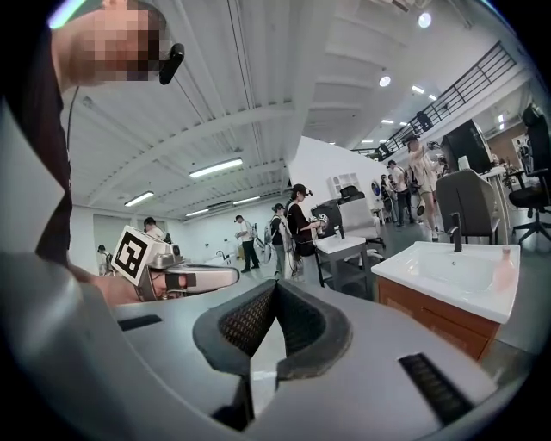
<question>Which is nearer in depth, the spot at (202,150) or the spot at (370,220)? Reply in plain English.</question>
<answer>Going with the spot at (370,220).</answer>
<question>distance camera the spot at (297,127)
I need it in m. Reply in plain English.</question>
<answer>About 2.02 meters.</answer>
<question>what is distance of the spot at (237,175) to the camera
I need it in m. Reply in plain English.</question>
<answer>Roughly 3.53 meters.</answer>
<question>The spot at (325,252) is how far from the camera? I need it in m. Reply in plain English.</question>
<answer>1.18 meters, roughly.</answer>
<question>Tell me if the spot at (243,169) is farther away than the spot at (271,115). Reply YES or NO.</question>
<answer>YES</answer>
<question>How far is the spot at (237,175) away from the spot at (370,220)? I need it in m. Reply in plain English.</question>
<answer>Estimated: 3.35 meters.</answer>
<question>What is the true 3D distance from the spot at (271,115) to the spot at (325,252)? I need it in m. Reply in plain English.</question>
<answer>Estimated: 1.99 meters.</answer>
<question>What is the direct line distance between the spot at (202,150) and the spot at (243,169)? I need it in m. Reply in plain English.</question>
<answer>Best guess: 1.38 meters.</answer>
